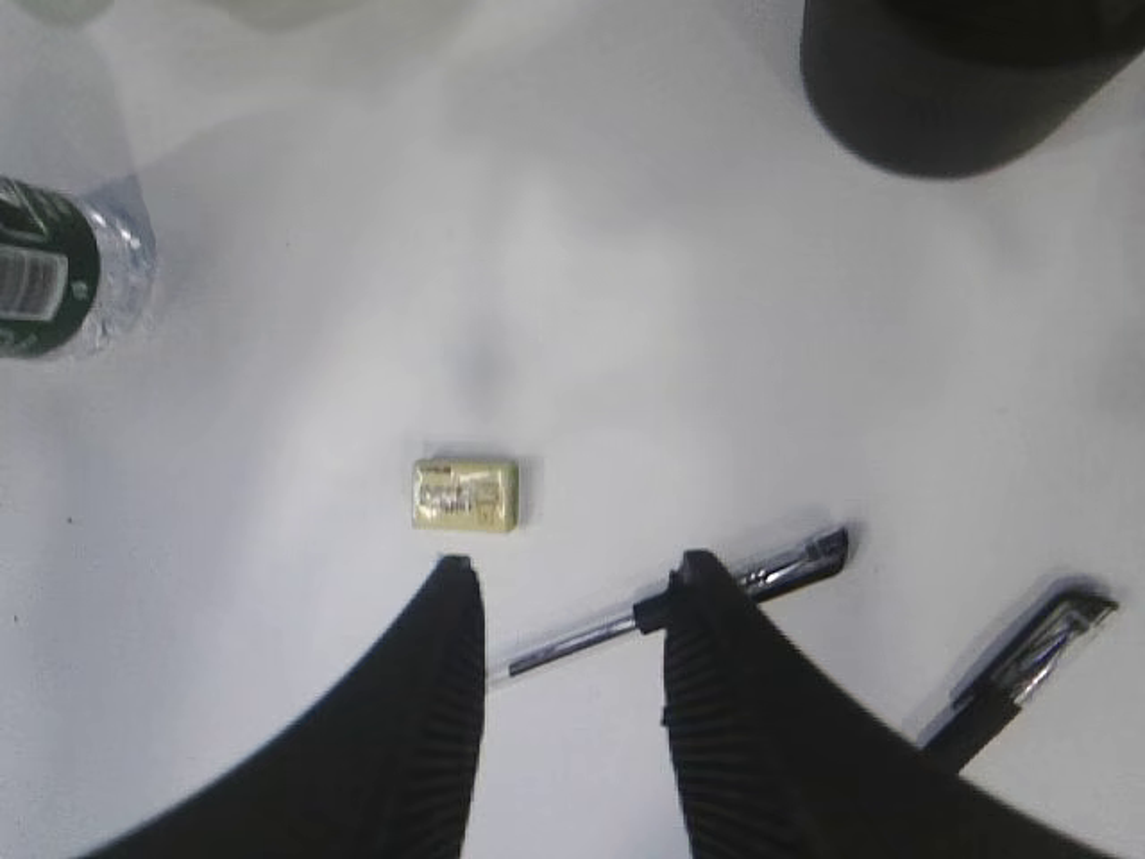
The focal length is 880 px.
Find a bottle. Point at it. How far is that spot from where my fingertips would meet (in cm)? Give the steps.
Where the fingertips would meet: pixel (567, 579), depth ≈ 12.1 cm
Bottle: pixel (56, 269), depth ≈ 25.9 cm
Forward = object depth − fingertip depth = 25.9 − 12.1 = 13.8 cm
Right of the fingertips ≈ -15.0 cm
Down from the fingertips ≈ -6.2 cm
Total distance = √(forward² + right² + down²) = √(13.8² + (-15.0)² + (-6.2)²) = 21.3 cm
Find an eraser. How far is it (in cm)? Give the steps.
Position in the image: (466, 494)
Edges: (412, 494), (519, 494)
Apparent size = 519 − 412 = 107 px
Physical size ≈ 3.7 cm
Distance from the camera = focal length × physical size ÷ apparent size = 880 × 3.7 ÷ 107 = 30.4 cm
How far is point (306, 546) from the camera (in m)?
0.31
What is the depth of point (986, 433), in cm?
25.9
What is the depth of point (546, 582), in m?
0.29
